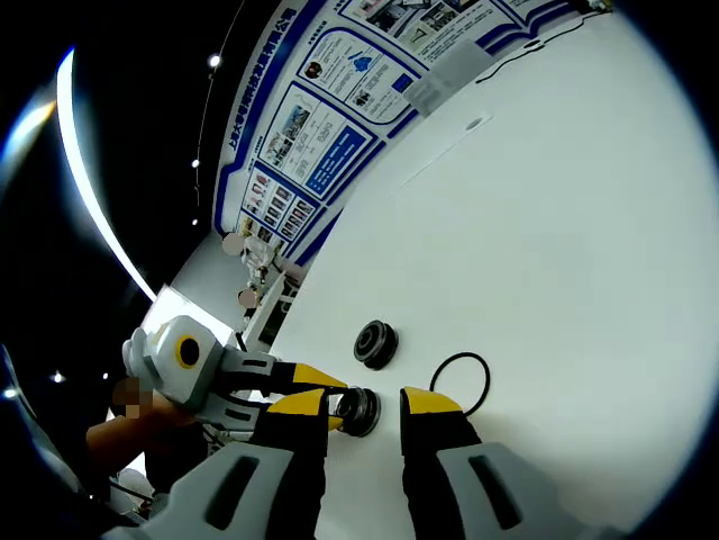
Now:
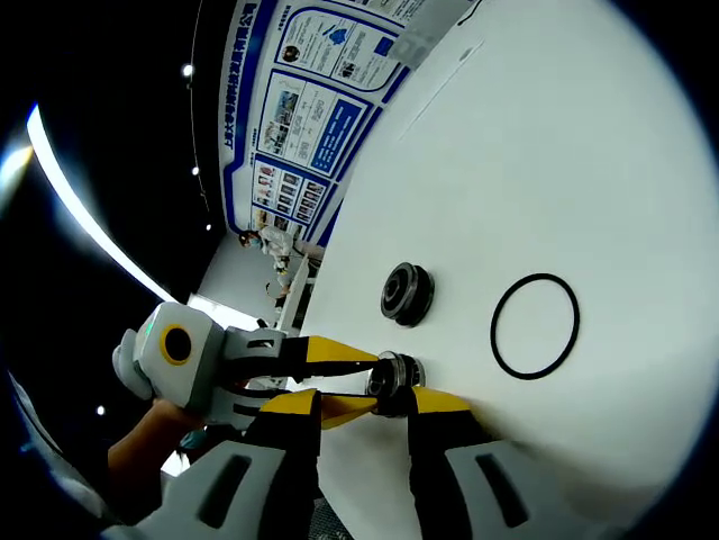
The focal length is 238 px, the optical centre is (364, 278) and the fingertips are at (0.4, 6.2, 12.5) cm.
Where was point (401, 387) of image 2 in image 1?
[362, 415]
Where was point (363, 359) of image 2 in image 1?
[336, 385]
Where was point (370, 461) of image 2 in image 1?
[340, 472]
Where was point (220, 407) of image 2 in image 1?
[213, 409]
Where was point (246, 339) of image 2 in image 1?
[242, 357]
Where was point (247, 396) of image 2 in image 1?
[237, 404]
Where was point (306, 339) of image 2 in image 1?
[293, 364]
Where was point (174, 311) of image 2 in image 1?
[189, 324]
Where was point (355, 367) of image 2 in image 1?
[329, 390]
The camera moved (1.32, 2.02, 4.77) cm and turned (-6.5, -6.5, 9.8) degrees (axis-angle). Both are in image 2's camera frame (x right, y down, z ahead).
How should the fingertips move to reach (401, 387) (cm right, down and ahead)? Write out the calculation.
Match in image 1: (362, 415)
Lens distortion: too large to triangulate
Depth by eye: about 12.0 cm
Right of the camera: about 2.0 cm
Down from the camera: about 6.0 cm
From the fingertips = (right, down, depth) - fingertips = (2.0, 6.0, 12.0) - (0.4, 6.2, 12.5) = (1.6, -0.2, -0.5) cm
Is that point where the fingertips would close? yes
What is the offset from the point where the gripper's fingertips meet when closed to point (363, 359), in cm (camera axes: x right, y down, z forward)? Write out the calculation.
Match in image 1: (336, 385)
Lens distortion: too large to triangulate
Depth by eye: about 14.3 cm
Right of the camera = (x - centre x) * depth / focal length = (363 - 364) * 14.3 / 238 = -0.1 cm
Down from the camera = (y - centre y) * depth / focal length = (359 - 278) * 14.3 / 238 = 4.9 cm
From the fingertips = (right, down, depth) - fingertips = (-0.1, 4.9, 14.3) - (0.4, 6.2, 12.5) = (-0.5, -1.3, 1.8) cm
Is that point where the fingertips would close? no
